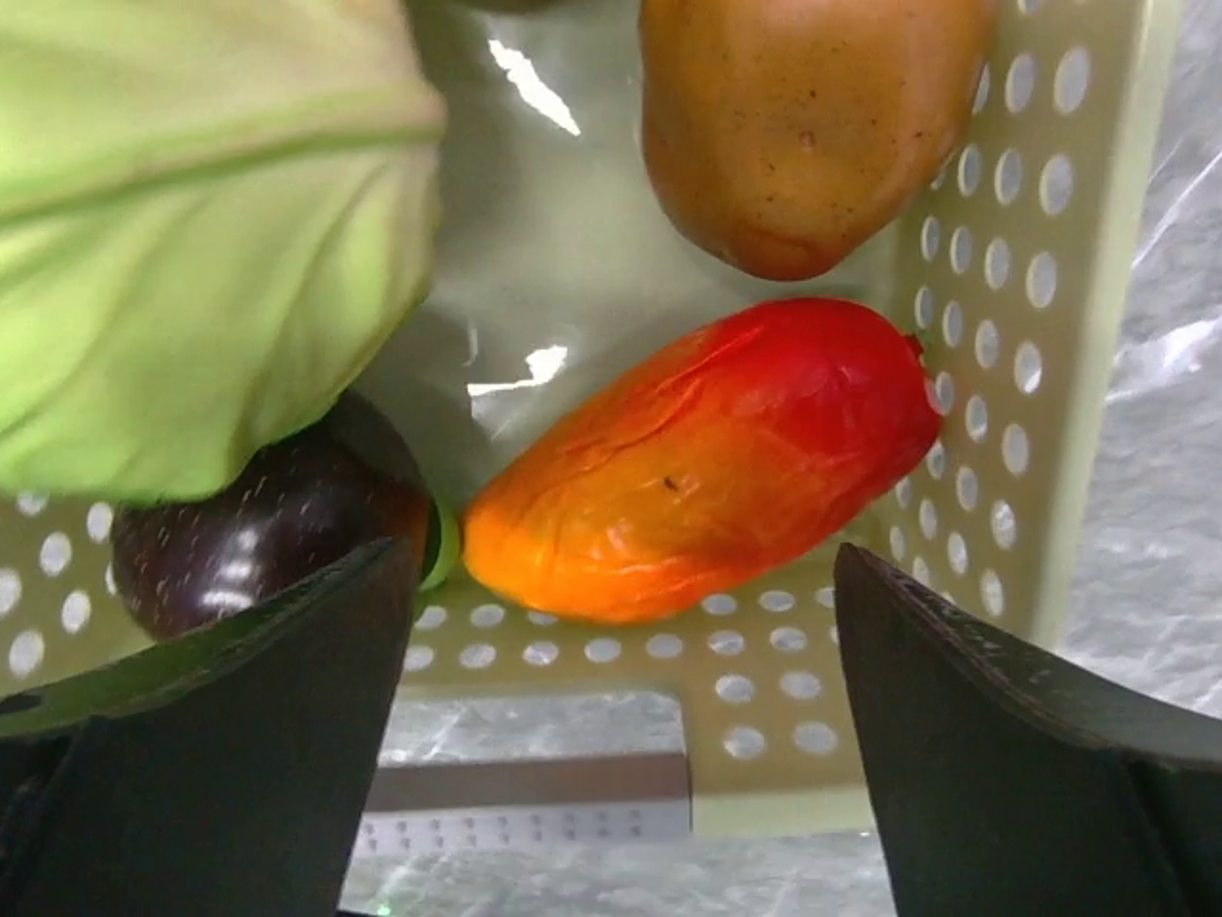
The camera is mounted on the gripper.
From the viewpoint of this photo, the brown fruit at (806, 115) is 13 cm away.
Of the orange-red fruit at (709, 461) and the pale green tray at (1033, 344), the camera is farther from the orange-red fruit.
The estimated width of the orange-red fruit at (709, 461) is 5 cm.
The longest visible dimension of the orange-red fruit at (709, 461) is 10 cm.
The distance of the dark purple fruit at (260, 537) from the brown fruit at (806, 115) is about 12 cm.
